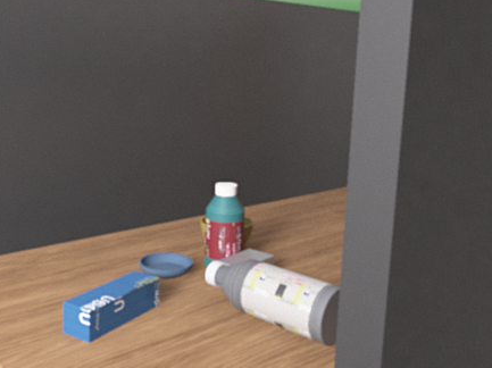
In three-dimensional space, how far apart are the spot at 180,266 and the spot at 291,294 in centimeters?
24.2
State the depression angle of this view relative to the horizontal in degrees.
12
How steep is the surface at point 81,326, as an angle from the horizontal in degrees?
90
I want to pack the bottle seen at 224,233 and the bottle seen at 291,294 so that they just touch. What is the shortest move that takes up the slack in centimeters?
7.9
